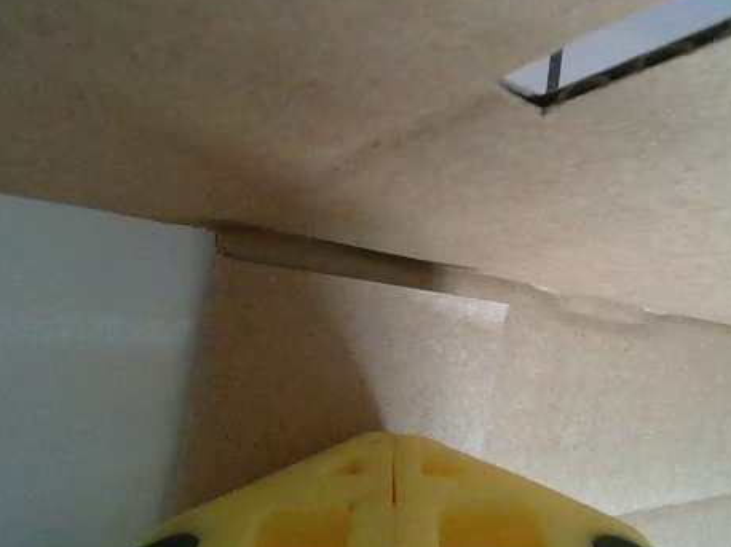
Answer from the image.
The camera sees the point at 521,160 at a depth of 6.1 cm.
For the point at 454,346 versus the point at 489,519, the deeper object is the point at 454,346.
Comparing the point at 457,179 with the point at 296,397, the object at greater depth is the point at 296,397.
